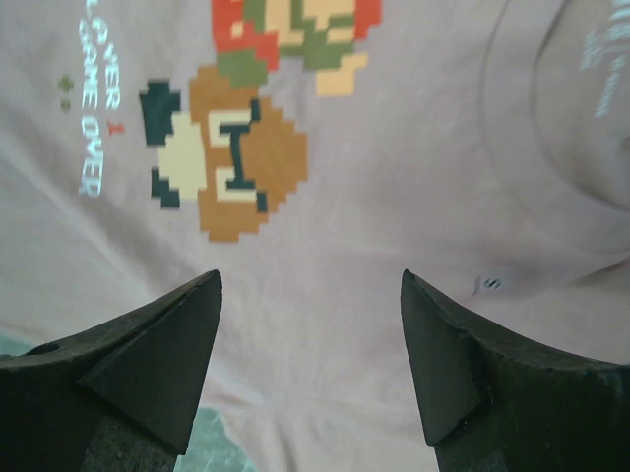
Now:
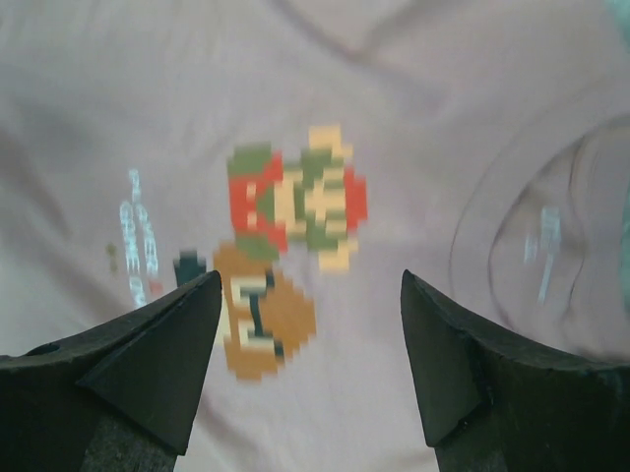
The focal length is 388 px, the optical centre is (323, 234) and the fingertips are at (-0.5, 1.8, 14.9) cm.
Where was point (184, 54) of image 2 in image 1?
out of view
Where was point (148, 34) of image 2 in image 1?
out of view
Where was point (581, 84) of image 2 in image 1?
out of view
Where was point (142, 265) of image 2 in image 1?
[101, 100]
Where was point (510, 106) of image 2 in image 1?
out of view
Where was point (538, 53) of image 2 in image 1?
out of view
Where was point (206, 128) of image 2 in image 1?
out of view
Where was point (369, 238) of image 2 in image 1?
[381, 48]
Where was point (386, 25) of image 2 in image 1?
out of view
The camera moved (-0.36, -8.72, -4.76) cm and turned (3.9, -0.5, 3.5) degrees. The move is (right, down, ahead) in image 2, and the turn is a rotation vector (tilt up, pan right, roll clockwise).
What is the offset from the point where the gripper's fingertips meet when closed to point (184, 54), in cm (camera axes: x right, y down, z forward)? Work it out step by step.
Same point in image 1: out of view, so can't triangulate
Estimated depth ≈ 26.9 cm
Right of the camera = (x − centre x) × depth / focal length = (184 − 323) × 26.9 / 388 = -9.6 cm
Down from the camera = (y − centre y) × depth / focal length = (54 − 234) × 26.9 / 388 = -12.5 cm
Offset = (right, down, depth) − fingertips = (-9.6, -12.5, 26.9) − (-0.5, 1.8, 14.9) = (-9.1, -14.3, 12.0) cm
Between the fingers? no
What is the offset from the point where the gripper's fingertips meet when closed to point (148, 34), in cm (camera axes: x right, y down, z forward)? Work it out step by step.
Same point in image 1: out of view, so can't triangulate
Estimated depth ≈ 27.4 cm
Right of the camera ≈ -12.5 cm
Down from the camera ≈ -14.3 cm
Offset = (right, down, depth) − fingertips = (-12.5, -14.3, 27.4) − (-0.5, 1.8, 14.9) = (-12.0, -16.1, 12.5) cm
Between the fingers? no
